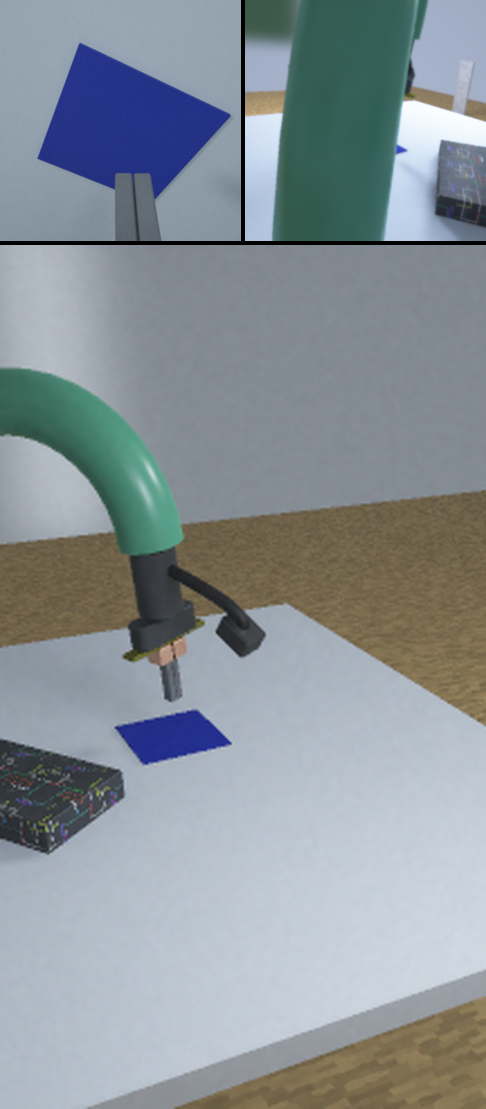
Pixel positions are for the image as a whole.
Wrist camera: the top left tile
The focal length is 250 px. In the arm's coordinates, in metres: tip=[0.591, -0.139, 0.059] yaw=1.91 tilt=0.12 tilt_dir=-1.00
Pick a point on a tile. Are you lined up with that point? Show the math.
Tile: pixel (125, 123)
Where the gripper would land: (136, 120)
Offset right in the image ≈ -0.009 m
Offset up in the image ≈ -0.003 m
Image right, in the arm's axes = (cos(yaw), sin(yaw)) = (cos(1.91), sin(1.91)) = (-0.333, 0.943)
Image up, in the arm's axes = (-sin(yaw), cos(yaw)) = (-0.943, -0.333)
Move = offset right × image right + offset up × image up = -0.009 × (-0.333, 0.943) + (-0.003) × (-0.943, -0.333) = (0.006, -0.007) m
Target = tip + move = (0.591, -0.139) + (0.006, -0.007) = (0.597, -0.146) m
Distance to move = √(0.006² + (-0.007)²) = 0.009 m
Lined up (within 0.02 m)? 0.009 < 0.02, so yes
